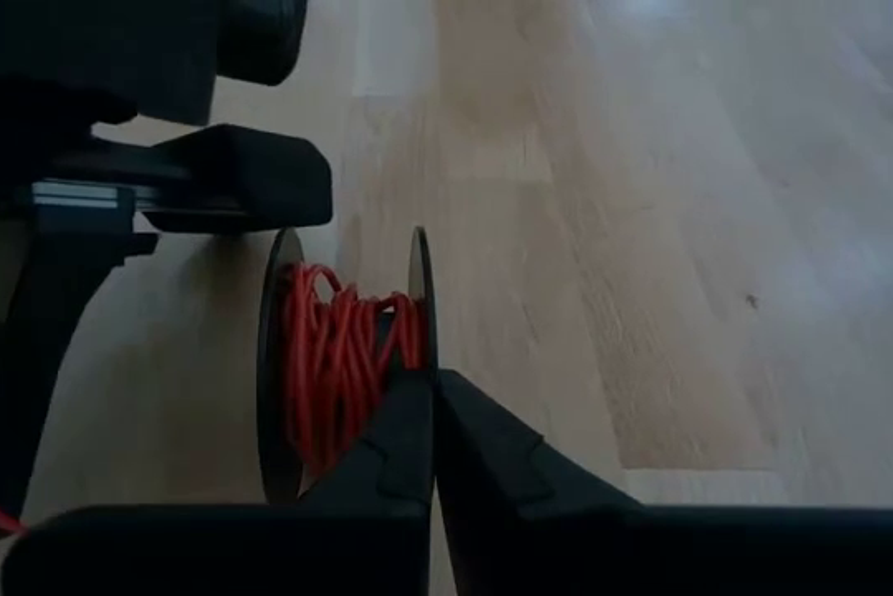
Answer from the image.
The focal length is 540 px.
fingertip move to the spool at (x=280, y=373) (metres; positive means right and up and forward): -0.03, 0.00, 0.01
